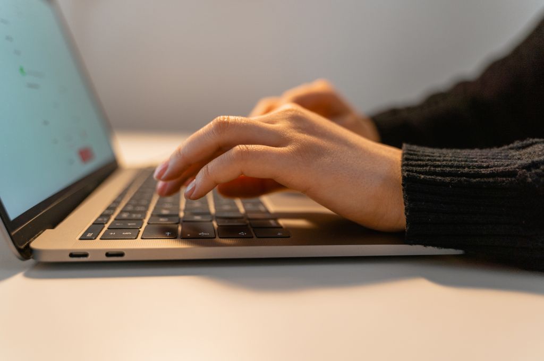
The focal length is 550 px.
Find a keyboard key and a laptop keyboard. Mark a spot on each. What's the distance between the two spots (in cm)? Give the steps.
Keyboard key: pixel (120, 234), depth ≈ 26.2 cm
Laptop keyboard: pixel (190, 218), depth ≈ 29.7 cm
Offset across the image ≈ 2.8 cm
Depth offset = 29.7 - 26.2 = 3.5 cm
Straight-line distance = sqrt(offset across the image^2 + depth offset^2) = sqrt(2.8^2 + 3.5^2) = 4.5 cm
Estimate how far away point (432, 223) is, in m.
0.274
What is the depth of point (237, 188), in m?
0.333
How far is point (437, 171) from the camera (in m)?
0.284
